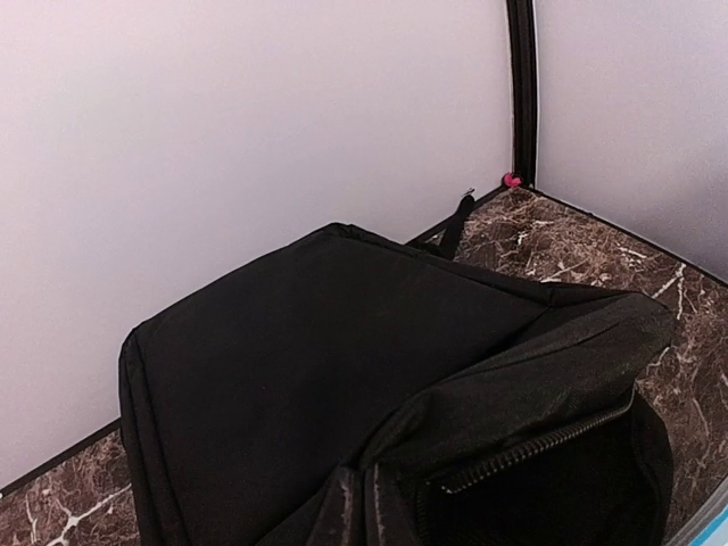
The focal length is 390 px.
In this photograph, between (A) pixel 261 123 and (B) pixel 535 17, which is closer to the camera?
(A) pixel 261 123

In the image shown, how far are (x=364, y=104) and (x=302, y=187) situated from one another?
0.12 meters

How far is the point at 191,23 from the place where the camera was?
27.5 centimetres

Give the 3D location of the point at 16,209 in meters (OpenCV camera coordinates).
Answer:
(-0.299, -0.057, 0.251)

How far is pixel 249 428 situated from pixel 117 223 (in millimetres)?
221

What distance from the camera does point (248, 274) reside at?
1.336 feet

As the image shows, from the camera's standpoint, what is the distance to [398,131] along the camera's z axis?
0.46 m

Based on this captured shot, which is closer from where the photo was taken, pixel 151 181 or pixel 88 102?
pixel 88 102

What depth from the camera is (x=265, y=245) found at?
0.42 m

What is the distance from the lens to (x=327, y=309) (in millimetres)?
365

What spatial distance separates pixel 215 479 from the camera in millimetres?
263

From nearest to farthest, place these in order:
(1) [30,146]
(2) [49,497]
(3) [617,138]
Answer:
(1) [30,146] < (2) [49,497] < (3) [617,138]

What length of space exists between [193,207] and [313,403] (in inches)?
8.54

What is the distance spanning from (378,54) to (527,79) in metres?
0.28

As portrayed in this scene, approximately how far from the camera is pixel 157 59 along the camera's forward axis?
0.28 metres

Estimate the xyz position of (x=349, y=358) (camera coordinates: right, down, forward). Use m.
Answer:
(-0.004, 0.071, 0.324)

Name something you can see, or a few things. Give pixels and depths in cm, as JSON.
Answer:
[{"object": "bag", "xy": [297, 375], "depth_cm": 32.1}]

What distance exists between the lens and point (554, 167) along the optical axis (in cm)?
57.8
